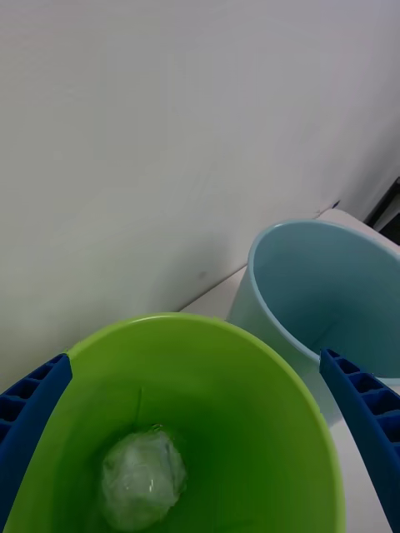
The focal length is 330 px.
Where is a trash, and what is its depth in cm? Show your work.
Location: (142, 480)
Edges: (102, 492), (184, 466)
Apparent size = √((184 − 102)² + (492 − 466)²) = 86 px
True size ≈ 7.6 cm
Depth = focal length × true size / apparent size = 330 × 7.6 / 86 = 29.2 cm
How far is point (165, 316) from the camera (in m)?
0.208
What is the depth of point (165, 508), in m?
0.292
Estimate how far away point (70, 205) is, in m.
0.243
